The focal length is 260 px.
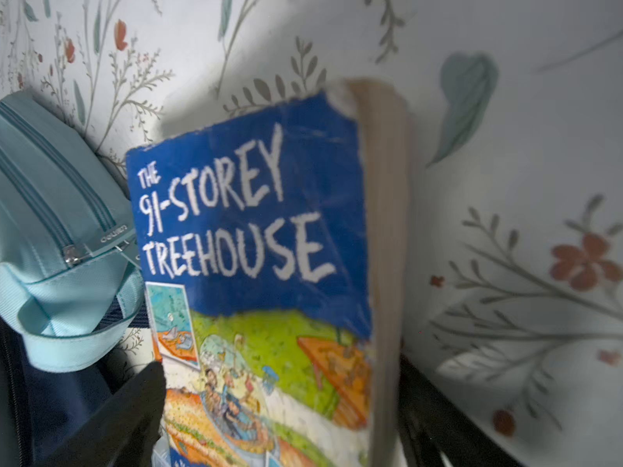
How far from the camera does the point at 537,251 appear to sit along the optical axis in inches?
3.02

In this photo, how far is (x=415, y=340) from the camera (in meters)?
0.096

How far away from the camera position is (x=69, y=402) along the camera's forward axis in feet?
0.643

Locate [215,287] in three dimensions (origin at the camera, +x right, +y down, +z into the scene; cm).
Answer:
(-3.6, 1.9, 9.5)

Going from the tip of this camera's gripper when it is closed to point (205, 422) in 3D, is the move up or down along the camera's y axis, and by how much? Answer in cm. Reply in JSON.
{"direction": "down", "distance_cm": 3.5}

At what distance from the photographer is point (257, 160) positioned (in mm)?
71

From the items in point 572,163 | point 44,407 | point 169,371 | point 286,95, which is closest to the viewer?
point 572,163

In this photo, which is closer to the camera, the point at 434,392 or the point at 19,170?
the point at 434,392

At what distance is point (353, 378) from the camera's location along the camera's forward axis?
70 millimetres

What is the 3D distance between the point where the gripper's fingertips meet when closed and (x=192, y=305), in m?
0.045

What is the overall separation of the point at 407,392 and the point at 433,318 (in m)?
0.023

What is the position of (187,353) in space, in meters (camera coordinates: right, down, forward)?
(-0.058, 0.052, 0.118)

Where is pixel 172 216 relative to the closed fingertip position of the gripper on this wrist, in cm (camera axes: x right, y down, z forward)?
(-4.5, -5.5, 0.8)

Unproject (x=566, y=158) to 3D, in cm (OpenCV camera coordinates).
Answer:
(6.1, -1.7, 7.1)

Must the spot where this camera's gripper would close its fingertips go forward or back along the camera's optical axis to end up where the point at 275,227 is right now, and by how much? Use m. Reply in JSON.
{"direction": "back", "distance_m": 0.022}

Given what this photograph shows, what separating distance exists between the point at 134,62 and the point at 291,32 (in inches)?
4.29

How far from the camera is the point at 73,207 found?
5.32 inches

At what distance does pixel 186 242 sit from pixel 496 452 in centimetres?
10.6

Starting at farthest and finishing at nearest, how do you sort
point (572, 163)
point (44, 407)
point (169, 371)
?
point (44, 407) → point (169, 371) → point (572, 163)

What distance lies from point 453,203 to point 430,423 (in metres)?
0.058

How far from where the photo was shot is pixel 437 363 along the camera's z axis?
0.094m

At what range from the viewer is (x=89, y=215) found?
0.138m

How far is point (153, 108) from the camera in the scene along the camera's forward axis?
13.9cm

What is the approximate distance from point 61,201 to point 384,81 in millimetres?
175

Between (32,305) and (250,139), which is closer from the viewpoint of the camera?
(250,139)

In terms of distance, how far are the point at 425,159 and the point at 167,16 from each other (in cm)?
13.9

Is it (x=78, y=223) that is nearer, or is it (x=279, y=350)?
(x=279, y=350)
